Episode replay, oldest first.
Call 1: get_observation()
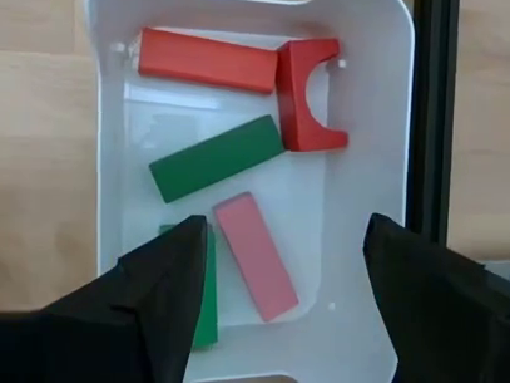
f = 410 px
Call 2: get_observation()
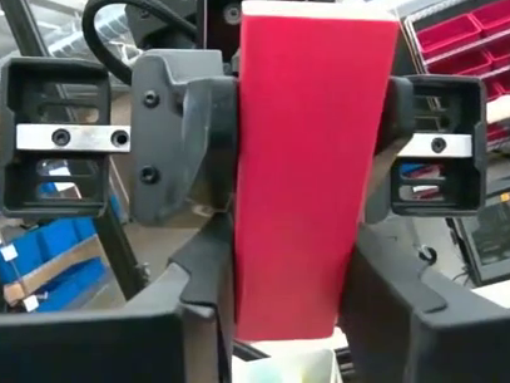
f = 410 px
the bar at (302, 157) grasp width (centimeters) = 2.7
